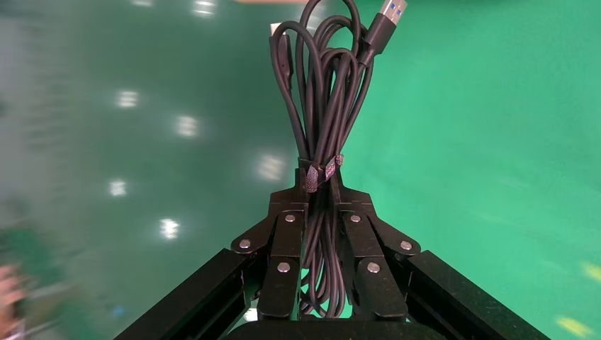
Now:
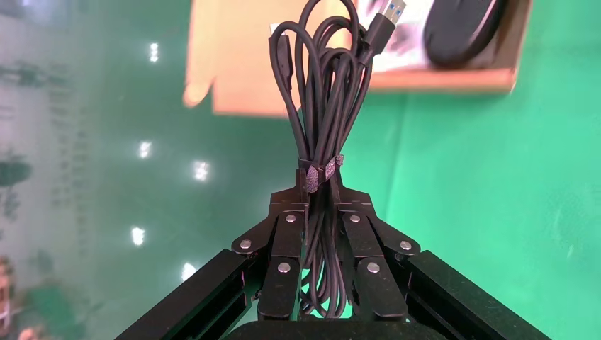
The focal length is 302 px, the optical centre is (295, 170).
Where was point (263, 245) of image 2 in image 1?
on the gripper
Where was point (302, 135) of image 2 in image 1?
on the gripper
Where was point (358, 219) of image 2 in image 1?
on the gripper
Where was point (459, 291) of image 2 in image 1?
on the gripper
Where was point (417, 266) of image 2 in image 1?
on the gripper
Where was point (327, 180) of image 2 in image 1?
on the gripper
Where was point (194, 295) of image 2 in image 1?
on the gripper
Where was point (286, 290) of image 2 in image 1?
on the gripper
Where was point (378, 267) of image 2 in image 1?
on the gripper
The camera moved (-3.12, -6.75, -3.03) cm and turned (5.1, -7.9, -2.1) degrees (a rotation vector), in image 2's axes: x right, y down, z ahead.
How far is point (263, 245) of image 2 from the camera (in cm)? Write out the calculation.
In image 1: it moves with the camera, so can't triangulate
Estimated depth ≈ 10.5 cm
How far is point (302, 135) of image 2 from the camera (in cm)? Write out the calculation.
In image 1: it moves with the camera, so can't triangulate
Estimated depth ≈ 14.9 cm
